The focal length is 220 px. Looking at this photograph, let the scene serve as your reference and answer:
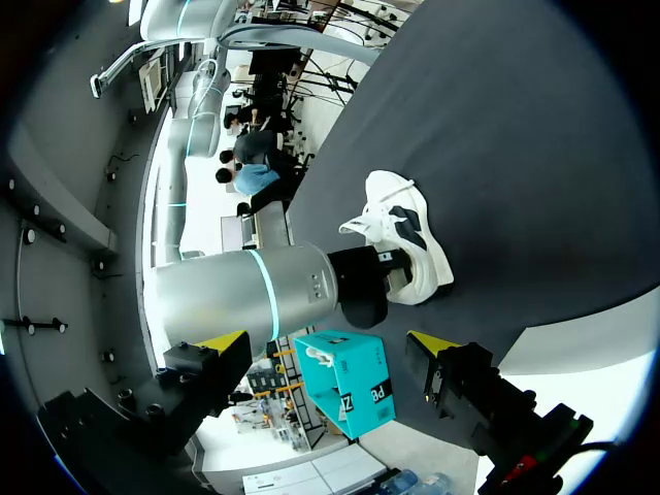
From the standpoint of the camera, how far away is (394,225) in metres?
0.37

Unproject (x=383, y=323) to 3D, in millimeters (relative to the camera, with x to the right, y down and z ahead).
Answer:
(148, 189, 550)

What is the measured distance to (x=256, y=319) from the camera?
0.17 meters

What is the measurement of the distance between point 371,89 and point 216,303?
1.939 ft

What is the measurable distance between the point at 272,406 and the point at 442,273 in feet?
11.66

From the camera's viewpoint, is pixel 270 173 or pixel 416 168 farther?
pixel 270 173

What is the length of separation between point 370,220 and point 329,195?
1.290 feet

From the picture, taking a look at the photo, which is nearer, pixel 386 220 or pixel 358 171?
pixel 386 220

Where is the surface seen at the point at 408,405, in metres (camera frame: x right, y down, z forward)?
(0.221, 0.419, 0.458)

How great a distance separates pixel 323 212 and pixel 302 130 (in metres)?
2.69

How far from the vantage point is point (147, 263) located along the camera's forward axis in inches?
92.36

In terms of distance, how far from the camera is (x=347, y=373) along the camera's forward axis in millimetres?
494

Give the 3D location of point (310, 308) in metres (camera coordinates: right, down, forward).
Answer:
(-0.016, 0.054, 0.205)

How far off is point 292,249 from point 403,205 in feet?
0.83

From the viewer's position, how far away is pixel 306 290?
0.20m

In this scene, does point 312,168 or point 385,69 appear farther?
point 312,168

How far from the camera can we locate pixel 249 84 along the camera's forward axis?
119.92 inches

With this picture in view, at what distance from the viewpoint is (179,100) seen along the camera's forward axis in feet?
10.48

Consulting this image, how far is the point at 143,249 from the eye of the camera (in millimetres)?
2331

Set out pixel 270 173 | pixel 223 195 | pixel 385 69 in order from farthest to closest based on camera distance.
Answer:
1. pixel 223 195
2. pixel 270 173
3. pixel 385 69

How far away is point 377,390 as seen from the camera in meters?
0.51

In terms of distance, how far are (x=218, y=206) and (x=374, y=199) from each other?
11.660ft

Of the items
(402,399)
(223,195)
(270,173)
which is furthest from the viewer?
(223,195)
